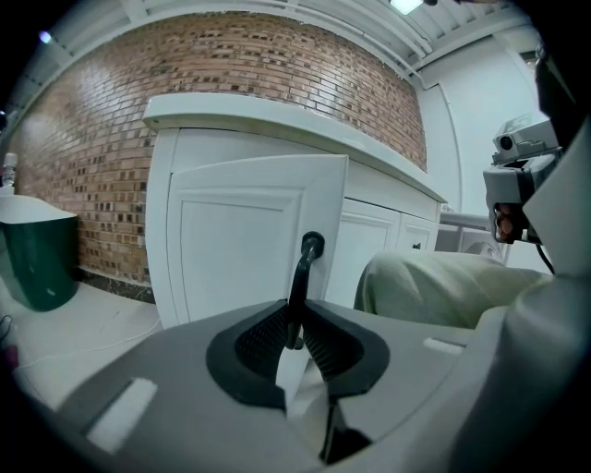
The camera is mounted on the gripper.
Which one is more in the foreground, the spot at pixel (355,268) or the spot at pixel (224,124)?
The spot at pixel (224,124) sits closer.
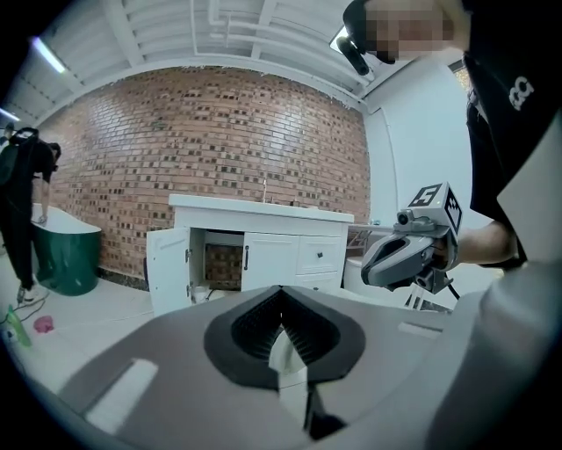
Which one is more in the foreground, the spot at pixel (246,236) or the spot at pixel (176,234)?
The spot at pixel (176,234) sits closer.
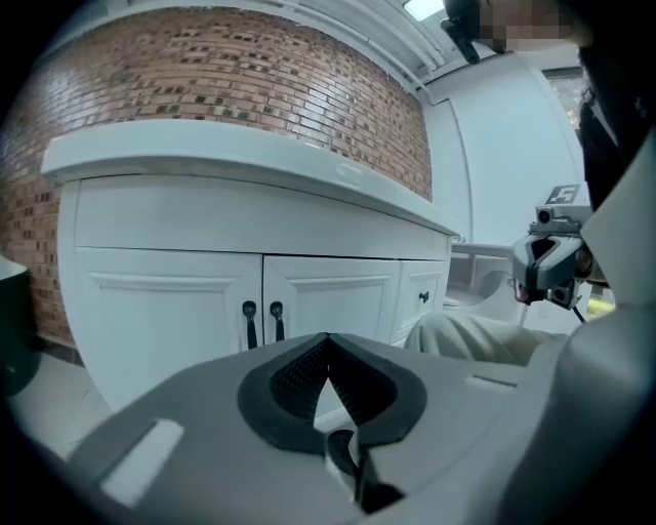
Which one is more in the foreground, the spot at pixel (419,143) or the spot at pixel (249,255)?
The spot at pixel (249,255) sits closer.
